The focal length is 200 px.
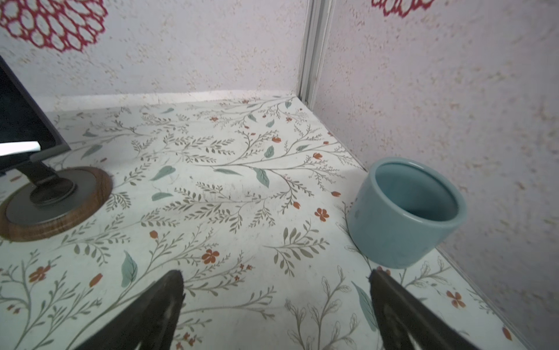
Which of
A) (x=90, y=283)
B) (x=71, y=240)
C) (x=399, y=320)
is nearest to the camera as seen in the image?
(x=399, y=320)

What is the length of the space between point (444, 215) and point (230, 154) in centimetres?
25.6

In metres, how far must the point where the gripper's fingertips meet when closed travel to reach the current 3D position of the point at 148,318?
0.052

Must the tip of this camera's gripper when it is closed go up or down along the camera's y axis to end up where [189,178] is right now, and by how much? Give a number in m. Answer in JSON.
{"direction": "up", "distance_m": 0.041}

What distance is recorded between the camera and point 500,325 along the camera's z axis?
0.164m

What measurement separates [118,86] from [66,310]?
15.10 inches

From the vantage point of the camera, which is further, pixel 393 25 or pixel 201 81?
pixel 201 81

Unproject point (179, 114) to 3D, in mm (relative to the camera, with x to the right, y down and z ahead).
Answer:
(-184, -98, 366)

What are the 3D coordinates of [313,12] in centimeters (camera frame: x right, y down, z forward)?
(7.5, -30.5, 40.5)

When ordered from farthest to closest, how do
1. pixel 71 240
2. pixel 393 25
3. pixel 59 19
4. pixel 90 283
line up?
1. pixel 59 19
2. pixel 393 25
3. pixel 71 240
4. pixel 90 283

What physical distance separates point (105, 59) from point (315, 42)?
1.353 ft

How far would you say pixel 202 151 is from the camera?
0.972ft

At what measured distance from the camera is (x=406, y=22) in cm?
26.4

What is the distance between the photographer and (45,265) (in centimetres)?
16.9

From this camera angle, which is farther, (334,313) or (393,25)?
(393,25)

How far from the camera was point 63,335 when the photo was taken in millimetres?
137

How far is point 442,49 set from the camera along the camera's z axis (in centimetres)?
23.1

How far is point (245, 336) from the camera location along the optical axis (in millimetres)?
146

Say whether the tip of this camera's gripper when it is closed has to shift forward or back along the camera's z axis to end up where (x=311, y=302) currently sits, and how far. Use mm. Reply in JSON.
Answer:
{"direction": "forward", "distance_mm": 71}

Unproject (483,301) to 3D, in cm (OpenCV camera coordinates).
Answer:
(18.5, 11.1, 17.6)

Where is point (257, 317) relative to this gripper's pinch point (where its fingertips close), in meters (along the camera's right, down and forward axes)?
(-0.015, 0.059, 0.061)

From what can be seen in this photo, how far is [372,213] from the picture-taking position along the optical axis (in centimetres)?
16.7

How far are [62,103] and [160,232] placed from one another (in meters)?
0.379

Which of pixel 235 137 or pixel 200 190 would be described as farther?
pixel 235 137

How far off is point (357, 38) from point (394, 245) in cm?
33.3

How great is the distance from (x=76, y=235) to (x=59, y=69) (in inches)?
13.09

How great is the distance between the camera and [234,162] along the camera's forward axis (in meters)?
0.283
